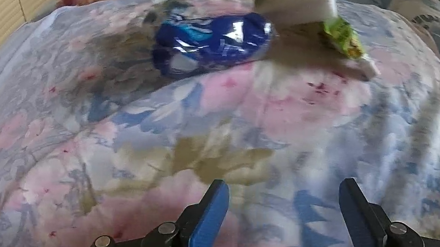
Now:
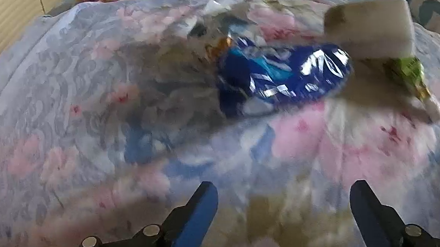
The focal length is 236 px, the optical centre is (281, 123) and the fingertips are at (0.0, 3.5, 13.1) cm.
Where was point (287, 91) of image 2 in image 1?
[209, 50]
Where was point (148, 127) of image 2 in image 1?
[107, 94]
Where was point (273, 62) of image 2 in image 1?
[196, 28]
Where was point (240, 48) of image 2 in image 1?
[172, 20]
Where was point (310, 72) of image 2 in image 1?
[230, 34]
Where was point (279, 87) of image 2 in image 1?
[202, 47]
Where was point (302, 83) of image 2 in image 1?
[223, 44]
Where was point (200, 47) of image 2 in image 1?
[152, 30]
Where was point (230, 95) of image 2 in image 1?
[160, 54]
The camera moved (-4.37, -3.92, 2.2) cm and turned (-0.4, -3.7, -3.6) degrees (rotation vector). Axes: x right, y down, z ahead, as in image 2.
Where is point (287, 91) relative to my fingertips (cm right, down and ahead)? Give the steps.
Match in image 1: (209, 50)
Lens distortion: too large to triangulate
Depth ≈ 14.5 cm
Right of the camera = (x - centre x) · depth / focal length = (287 - 281) · 14.5 / 236 = 0.4 cm
Down from the camera = (y - centre y) · depth / focal length = (91 - 123) · 14.5 / 236 = -2.0 cm
Offset = (right, down, depth) - fingertips = (0.4, -2.0, 14.5) - (0.0, 3.5, 13.1) = (0.4, -5.5, 1.4) cm
Would the fingertips close on that exact spot? no
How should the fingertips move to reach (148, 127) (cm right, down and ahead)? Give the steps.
Match in image 1: (107, 94)
Lens distortion: too large to triangulate
Depth ≈ 15.5 cm
Right of the camera ≈ -9.9 cm
Down from the camera ≈ 0.3 cm
Offset = (right, down, depth) - fingertips = (-9.9, 0.3, 15.5) - (0.0, 3.5, 13.1) = (-9.9, -3.2, 2.4) cm
Would the fingertips close on that exact spot? no
